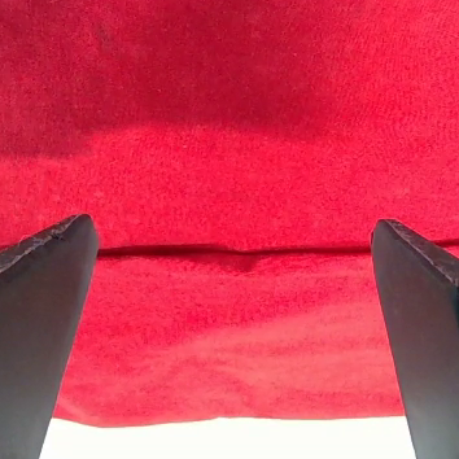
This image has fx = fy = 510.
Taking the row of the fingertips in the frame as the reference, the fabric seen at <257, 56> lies above it.
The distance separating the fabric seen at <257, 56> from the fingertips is 0.054m.
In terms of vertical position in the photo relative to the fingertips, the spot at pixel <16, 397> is further down.
